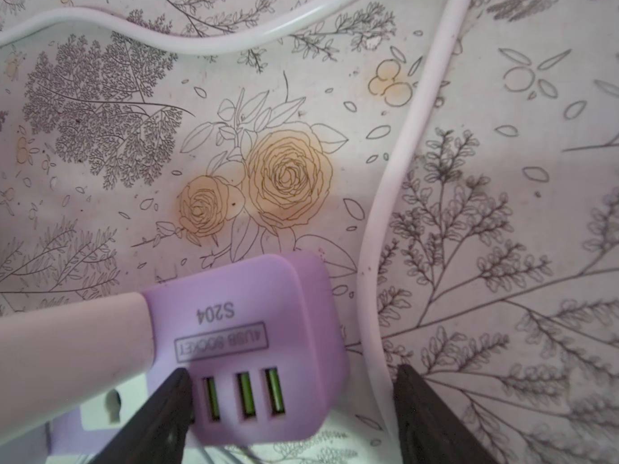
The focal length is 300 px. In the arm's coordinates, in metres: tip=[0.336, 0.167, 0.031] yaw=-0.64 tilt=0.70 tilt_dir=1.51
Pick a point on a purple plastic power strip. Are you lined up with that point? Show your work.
Purple plastic power strip: at (242, 317)
Spot straight below the gripper: (290, 383)
Error right in the image ~ -0.008 m
Error up in the image ~ 0.020 m
Image right, in the arm's axes = (cos(yaw), sin(yaw)) = (cos(-0.64), sin(-0.64)) = (0.802, -0.597)
Image up, in the arm's axes = (-sin(yaw), cos(yaw)) = (0.597, 0.802)
Move = error right * image right + error up * image up = -0.008 * (0.802, -0.597) + 0.020 * (0.597, 0.802) = (0.006, 0.021) m
Target = tip + move = (0.336, 0.167) + (0.006, 0.021) = (0.342, 0.188) m
Distance to move = sqrt(0.006**2 + 0.021**2) = 0.022 m
Lined up (within 0.02 m)? 0.022 >= 0.02, so no
